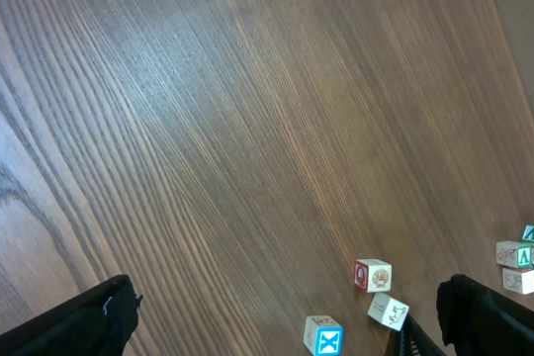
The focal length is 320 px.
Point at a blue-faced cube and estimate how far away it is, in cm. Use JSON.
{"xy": [323, 335], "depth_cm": 32.8}
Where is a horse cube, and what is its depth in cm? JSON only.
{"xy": [387, 310], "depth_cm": 35.5}
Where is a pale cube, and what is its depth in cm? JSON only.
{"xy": [519, 278], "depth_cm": 43.8}
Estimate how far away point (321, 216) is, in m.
0.362
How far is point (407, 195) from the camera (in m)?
0.405
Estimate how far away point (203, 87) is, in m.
0.319
